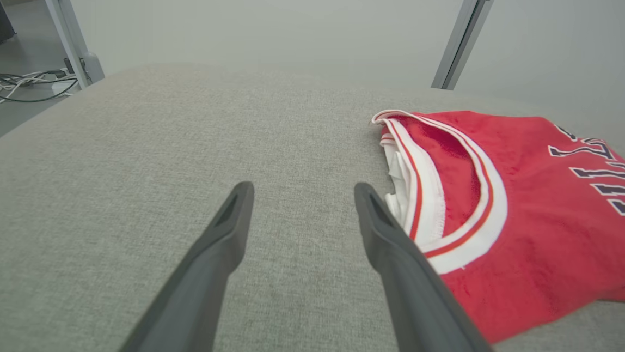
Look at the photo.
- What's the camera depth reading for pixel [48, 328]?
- Close to 12.9 cm.
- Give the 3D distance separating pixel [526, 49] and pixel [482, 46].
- The distance is about 10.5 cm.
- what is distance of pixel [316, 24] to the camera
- Around 63.3 cm.
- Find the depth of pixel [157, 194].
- 19.4 cm from the camera.
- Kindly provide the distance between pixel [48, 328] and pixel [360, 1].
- Around 70.7 cm.
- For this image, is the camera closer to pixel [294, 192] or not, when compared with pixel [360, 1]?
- yes
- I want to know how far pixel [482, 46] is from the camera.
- About 63.7 cm from the camera.
